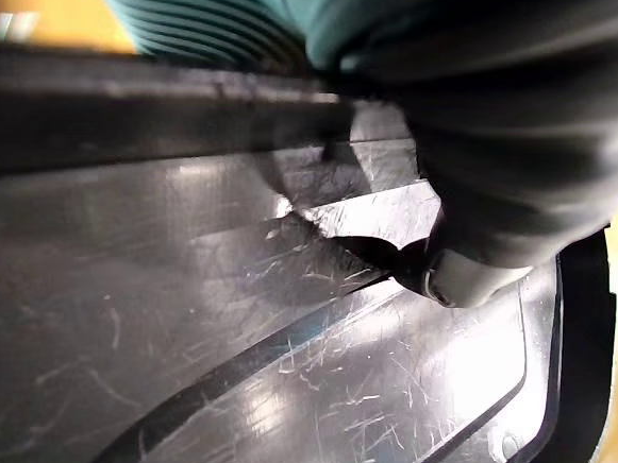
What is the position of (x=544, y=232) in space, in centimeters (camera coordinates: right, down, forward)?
(4.5, 0.0, 6.1)

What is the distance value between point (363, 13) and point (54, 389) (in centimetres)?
9.8

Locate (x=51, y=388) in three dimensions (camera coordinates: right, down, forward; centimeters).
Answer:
(-5.9, 3.6, 7.2)

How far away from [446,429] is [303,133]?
0.137 metres

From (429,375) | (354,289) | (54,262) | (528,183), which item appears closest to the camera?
(528,183)

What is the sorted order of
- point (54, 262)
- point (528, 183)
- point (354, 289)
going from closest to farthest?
point (528, 183) → point (54, 262) → point (354, 289)

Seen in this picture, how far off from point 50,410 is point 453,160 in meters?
0.100

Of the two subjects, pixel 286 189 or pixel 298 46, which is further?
pixel 286 189

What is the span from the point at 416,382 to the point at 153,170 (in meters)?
0.121

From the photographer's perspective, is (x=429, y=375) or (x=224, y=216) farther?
(x=429, y=375)

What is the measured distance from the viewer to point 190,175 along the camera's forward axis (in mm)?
73

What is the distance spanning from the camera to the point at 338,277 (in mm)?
102

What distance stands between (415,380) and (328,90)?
0.371ft

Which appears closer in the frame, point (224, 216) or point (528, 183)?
point (528, 183)

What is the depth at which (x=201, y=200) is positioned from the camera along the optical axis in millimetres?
74

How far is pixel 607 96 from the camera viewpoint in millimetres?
42

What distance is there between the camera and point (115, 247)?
7.0 cm

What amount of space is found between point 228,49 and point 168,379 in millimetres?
81

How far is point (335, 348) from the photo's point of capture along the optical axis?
10.3 cm

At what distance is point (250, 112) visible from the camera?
0.068 meters

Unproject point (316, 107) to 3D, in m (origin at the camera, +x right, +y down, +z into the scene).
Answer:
(0.002, -0.028, 0.074)

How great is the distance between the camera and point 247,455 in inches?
3.32

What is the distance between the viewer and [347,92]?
0.072 metres
